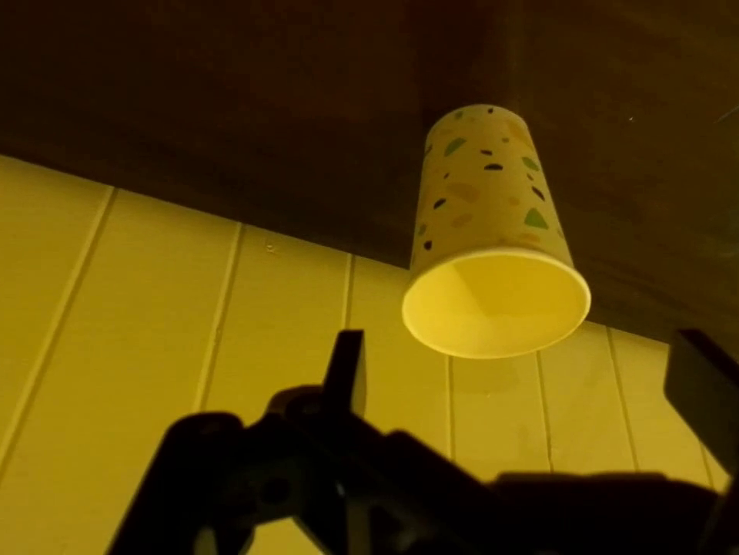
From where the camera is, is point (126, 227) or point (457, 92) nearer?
point (457, 92)

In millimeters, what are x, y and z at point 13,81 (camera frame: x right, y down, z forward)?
(-179, -99, 302)

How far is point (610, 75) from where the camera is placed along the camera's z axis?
27.1cm

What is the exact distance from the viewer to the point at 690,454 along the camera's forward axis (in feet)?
1.521

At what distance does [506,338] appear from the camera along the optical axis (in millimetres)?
292

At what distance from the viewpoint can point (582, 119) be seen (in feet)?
0.968

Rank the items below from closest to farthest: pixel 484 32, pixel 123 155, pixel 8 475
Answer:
pixel 484 32 → pixel 8 475 → pixel 123 155

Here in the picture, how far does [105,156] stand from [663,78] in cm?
30.8

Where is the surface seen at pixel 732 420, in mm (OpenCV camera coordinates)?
(78, 31, 115)

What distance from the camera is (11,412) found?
310mm

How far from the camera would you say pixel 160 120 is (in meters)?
0.317

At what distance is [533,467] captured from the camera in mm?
409

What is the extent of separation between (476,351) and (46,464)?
0.757ft

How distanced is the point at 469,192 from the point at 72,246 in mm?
246

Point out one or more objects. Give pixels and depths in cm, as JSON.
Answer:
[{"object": "cream grooved-plank wall", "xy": [134, 323], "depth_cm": 34.9}]

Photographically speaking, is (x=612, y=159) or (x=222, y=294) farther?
(x=222, y=294)

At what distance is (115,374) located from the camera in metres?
0.334

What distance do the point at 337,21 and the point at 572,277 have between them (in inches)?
6.12
